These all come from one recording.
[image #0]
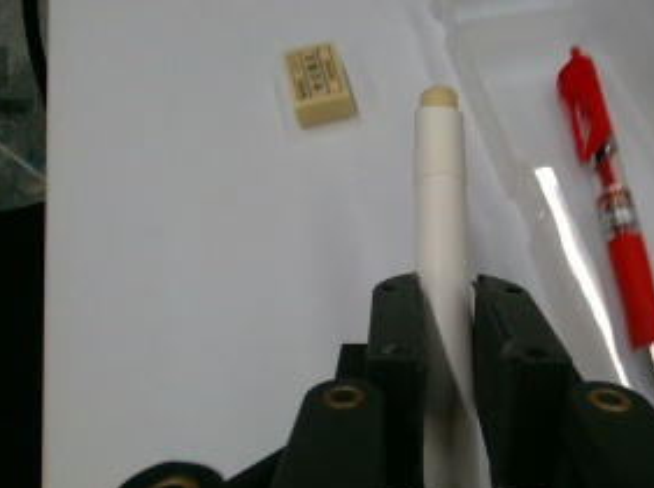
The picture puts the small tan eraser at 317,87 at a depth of 19.9 cm.
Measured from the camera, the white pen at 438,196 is 9.7 cm away.
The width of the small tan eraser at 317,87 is 2.4 cm.
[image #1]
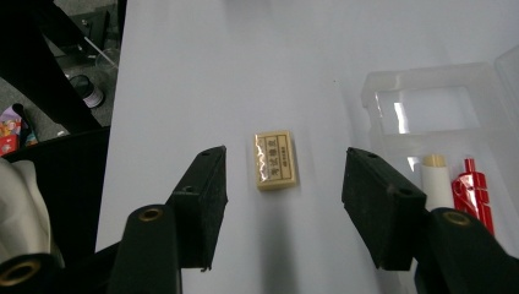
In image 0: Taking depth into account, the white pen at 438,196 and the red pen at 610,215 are 9.9 cm apart.
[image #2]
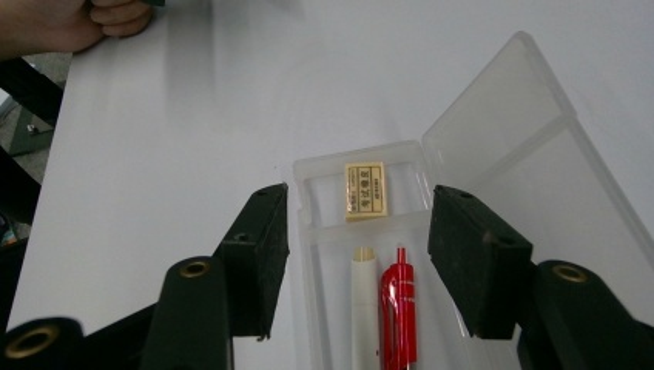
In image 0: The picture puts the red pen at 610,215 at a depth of 17.1 cm.
